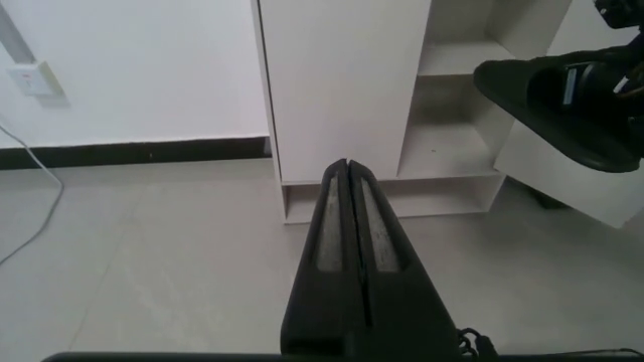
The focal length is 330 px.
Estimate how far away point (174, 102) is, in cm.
68.5
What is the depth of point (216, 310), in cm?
53.0
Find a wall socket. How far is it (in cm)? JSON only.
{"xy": [32, 75], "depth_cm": 61.4}
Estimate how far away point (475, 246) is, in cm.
61.5
